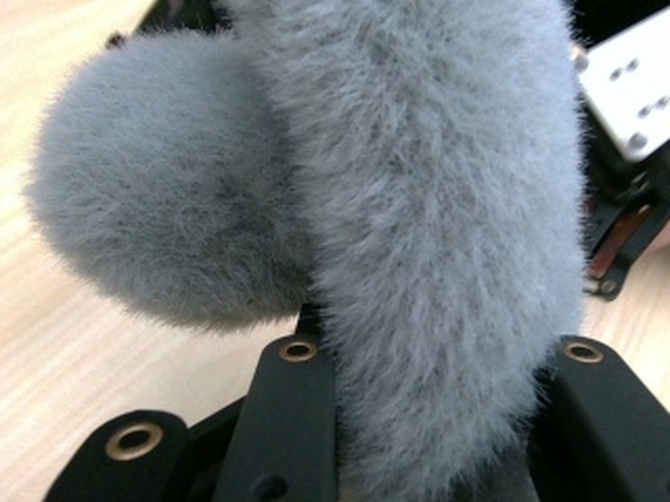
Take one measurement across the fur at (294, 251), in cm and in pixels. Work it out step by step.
Physical size: about 9.3 cm
Opposite edges: (61, 251), (581, 251)
Size in pixels = 581 - 61 = 520 px
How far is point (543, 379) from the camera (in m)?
0.07
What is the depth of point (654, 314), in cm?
30.3
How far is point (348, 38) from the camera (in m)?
0.06
